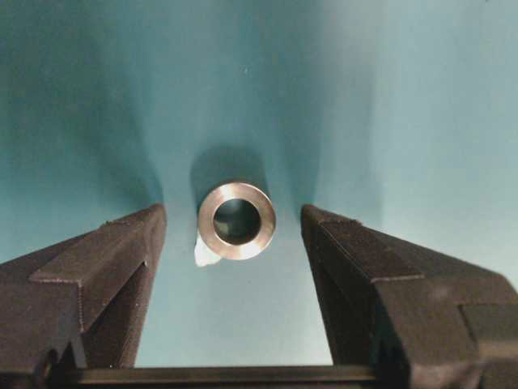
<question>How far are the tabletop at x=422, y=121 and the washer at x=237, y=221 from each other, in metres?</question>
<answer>That's roughly 0.065m.</answer>
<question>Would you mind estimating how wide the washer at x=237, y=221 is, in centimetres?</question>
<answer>The washer at x=237, y=221: about 2.3cm.</answer>
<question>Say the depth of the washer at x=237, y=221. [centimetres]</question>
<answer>Roughly 16.3cm.</answer>
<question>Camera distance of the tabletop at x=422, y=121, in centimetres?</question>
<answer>Somewhere near 15.9cm.</answer>
